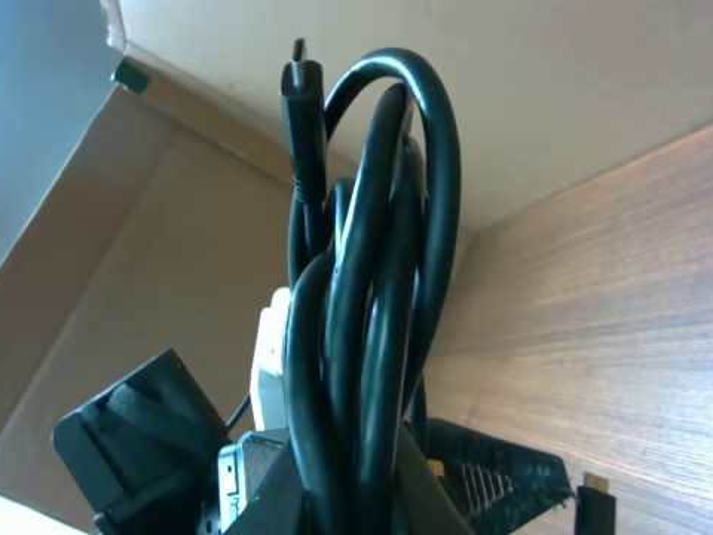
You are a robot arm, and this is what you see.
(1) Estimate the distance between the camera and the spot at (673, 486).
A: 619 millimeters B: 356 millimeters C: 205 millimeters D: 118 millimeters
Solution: B
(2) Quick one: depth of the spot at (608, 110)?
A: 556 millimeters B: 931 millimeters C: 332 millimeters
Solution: A
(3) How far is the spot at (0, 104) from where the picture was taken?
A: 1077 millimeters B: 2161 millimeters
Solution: B
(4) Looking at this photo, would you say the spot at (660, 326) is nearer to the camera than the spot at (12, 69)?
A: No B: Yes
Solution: B
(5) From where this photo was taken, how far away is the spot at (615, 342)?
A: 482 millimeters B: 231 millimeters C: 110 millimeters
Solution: A
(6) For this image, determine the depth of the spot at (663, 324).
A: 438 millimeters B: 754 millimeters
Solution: A
